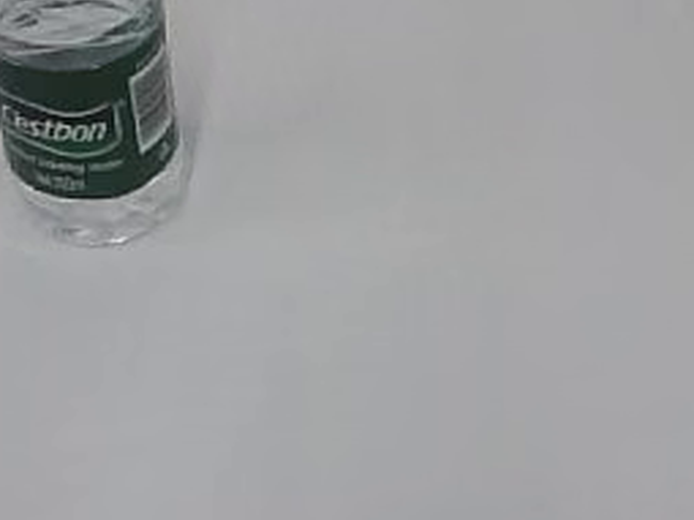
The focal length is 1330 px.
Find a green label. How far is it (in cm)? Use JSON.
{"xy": [83, 132], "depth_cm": 41.4}
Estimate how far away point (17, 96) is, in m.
0.407
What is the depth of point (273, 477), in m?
0.399
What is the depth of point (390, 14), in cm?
54.1
